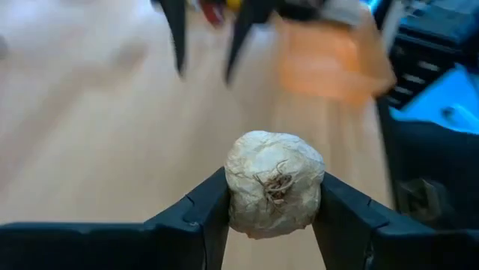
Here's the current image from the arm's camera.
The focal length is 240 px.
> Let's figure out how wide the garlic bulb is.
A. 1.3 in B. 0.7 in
A
